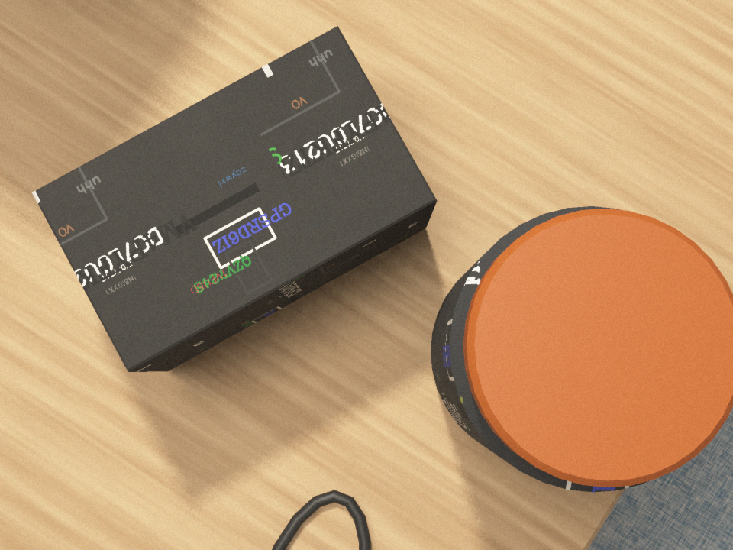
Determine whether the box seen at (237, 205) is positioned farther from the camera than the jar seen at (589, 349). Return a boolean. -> True
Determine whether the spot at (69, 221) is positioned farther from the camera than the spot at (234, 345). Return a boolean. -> False
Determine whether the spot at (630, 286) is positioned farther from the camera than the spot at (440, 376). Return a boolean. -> False
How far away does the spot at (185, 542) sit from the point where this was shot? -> 417 millimetres
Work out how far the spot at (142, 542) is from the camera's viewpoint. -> 417 millimetres
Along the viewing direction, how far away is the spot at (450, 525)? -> 417 millimetres
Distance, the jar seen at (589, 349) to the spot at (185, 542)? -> 196 millimetres
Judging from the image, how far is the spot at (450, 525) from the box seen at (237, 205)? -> 154 millimetres
